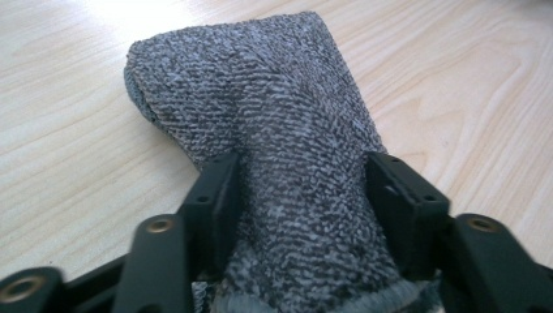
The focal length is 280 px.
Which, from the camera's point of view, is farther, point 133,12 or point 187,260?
point 133,12

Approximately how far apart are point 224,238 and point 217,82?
0.05 meters

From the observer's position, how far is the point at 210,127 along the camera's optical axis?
9.3 cm

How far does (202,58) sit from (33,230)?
9.5cm

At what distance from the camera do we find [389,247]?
7.2cm

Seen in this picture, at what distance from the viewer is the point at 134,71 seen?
0.10m

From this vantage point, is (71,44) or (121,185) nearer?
(121,185)

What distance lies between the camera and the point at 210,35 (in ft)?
0.34

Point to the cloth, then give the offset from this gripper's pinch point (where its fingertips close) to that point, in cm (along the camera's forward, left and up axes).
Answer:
(261, 84), offset (-2.5, 1.4, 3.0)

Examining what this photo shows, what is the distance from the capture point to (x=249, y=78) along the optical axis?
9.0 cm

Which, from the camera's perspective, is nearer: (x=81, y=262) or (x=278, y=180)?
(x=278, y=180)

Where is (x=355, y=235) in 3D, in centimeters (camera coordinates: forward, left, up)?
(6.6, -1.8, -1.9)

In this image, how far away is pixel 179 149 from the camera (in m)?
0.13

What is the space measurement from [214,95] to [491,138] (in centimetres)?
15.2

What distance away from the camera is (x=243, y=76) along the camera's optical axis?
3.58 inches

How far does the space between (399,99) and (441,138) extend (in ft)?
0.10

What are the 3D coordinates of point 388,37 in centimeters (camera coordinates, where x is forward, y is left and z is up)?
(19.0, -7.5, 8.1)

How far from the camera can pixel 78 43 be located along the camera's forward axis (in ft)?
0.53
